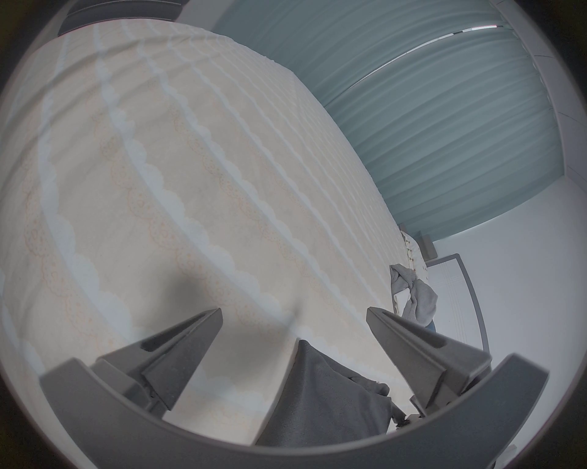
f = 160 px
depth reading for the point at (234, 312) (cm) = 10.9
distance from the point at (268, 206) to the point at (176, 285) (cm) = 11.8
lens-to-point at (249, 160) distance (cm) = 17.5
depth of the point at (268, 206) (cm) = 17.3
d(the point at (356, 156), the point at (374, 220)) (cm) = 52.3
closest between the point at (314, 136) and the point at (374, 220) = point at (314, 136)
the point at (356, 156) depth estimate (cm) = 84.6
